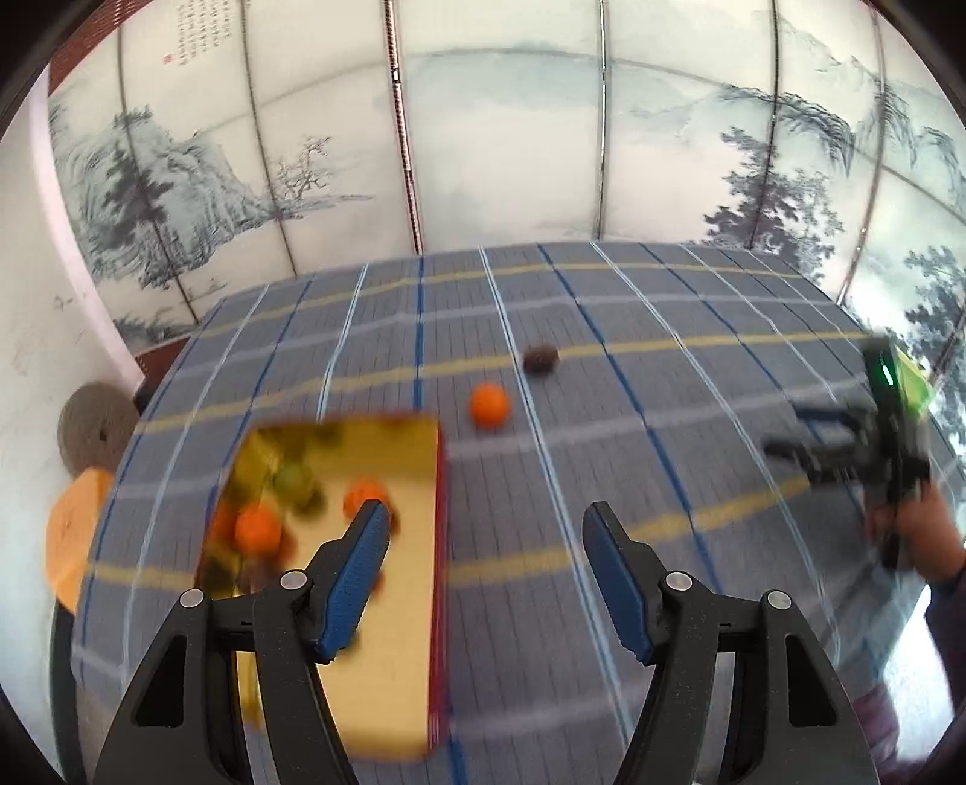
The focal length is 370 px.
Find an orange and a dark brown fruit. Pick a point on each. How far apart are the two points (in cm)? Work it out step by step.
Orange: at (488, 399), depth ≈ 31.5 cm
Dark brown fruit: at (541, 361), depth ≈ 35.8 cm
Offset across the image ≈ 6.5 cm
Depth offset = 35.8 − 31.5 = 4.3 cm
Straight-line distance = √(offset across the image² + depth offset²) = √(6.5² + 4.3²) = 7.8 cm
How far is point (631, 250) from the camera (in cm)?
60.3
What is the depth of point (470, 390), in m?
0.365
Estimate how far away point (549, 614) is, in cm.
21.6
